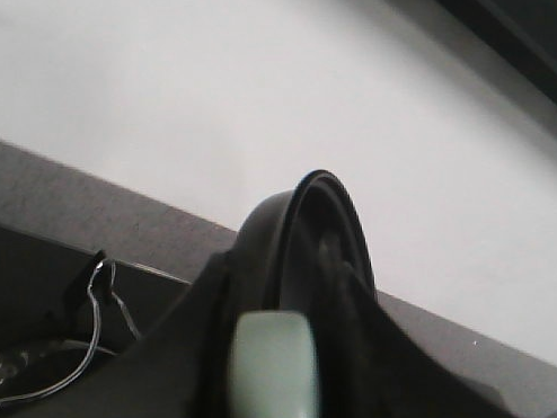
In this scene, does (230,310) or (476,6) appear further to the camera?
(476,6)

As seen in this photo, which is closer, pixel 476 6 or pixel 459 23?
pixel 476 6

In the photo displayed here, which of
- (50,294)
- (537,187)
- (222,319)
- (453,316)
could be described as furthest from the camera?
(453,316)

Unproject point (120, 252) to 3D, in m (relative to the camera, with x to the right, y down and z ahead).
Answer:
(-0.133, 0.036, 0.469)

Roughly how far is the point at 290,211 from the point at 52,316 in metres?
0.249

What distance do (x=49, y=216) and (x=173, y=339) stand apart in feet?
1.304

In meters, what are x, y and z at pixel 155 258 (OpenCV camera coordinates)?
(-0.108, 0.043, 0.492)

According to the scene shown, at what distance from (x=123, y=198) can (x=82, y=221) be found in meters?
0.061

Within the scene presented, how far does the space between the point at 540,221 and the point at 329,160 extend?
316mm

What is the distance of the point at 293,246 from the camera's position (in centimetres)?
22.1

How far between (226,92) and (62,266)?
192 millimetres

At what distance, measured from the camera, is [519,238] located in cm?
71.0

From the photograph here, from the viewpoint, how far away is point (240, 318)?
3.80 inches

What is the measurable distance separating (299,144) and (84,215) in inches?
8.10

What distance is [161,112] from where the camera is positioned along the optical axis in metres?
0.476

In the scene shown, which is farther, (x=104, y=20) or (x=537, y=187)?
(x=537, y=187)

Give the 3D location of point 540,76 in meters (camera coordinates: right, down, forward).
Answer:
(0.231, -0.118, 0.483)

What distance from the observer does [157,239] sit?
1.678 ft

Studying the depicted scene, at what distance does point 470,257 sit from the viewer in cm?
71.8

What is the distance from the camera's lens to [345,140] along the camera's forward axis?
1.773ft

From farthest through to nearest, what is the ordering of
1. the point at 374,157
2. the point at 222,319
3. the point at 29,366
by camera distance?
the point at 374,157 > the point at 29,366 > the point at 222,319

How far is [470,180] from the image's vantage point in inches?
24.29

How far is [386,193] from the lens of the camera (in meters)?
0.604
